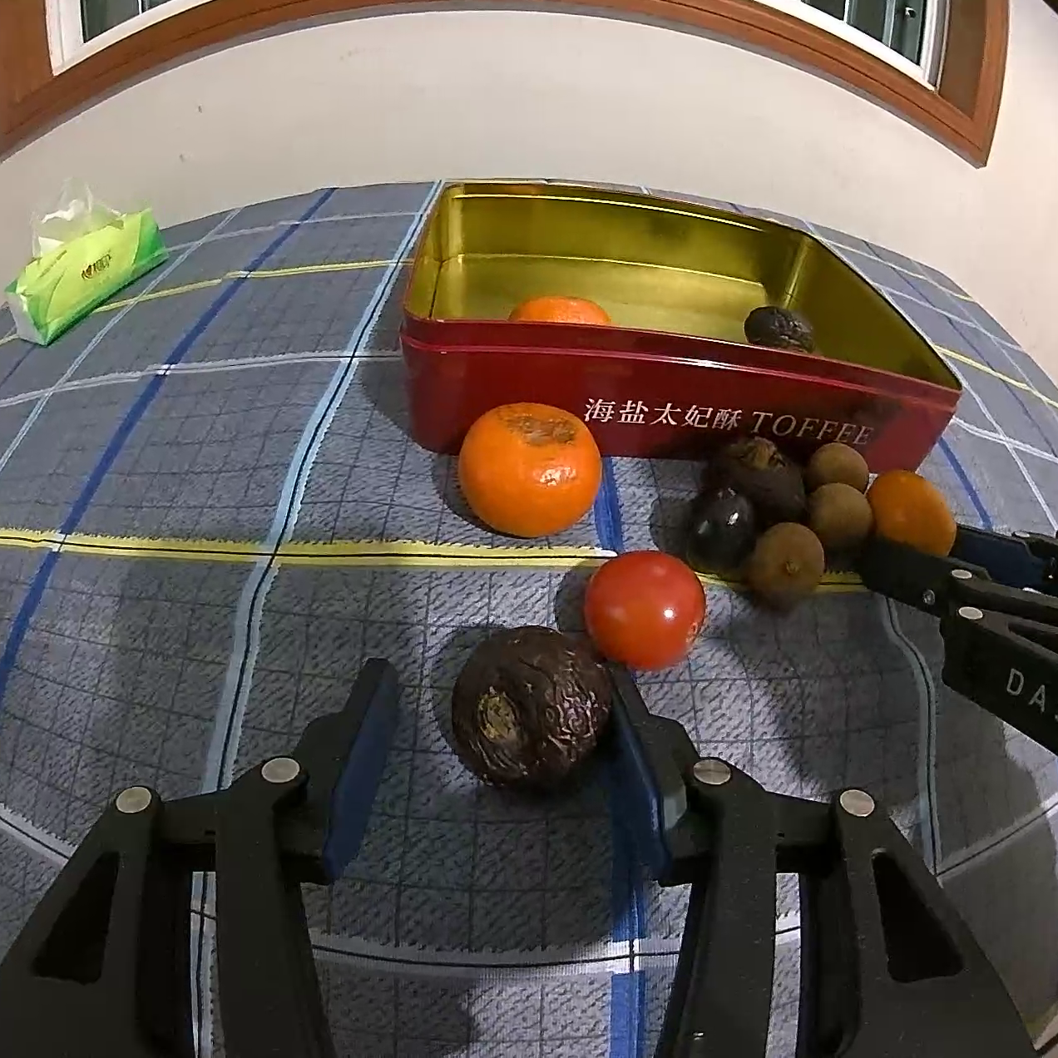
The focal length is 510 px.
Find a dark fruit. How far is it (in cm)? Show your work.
Pixel: (531, 706)
Opposite edges: (452, 699), (609, 714)
Size in the image = sqrt((609 - 452)^2 + (714 - 699)^2) = 158 px
Real size: about 3.3 cm
Depth = focal length * real size / size in the image = 510 * 3.3 / 158 = 10.7 cm
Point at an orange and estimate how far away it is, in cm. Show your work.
Pixel: (531, 462)
Opposite edges: (458, 469), (600, 469)
Size in the image = 600 - 458 = 142 px
Real size: about 4.0 cm
Depth = focal length * real size / size in the image = 510 * 4.0 / 142 = 14.4 cm
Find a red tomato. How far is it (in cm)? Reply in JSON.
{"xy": [641, 601], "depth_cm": 11.5}
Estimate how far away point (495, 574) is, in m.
0.147
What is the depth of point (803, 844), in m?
0.059
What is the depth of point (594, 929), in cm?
9.0
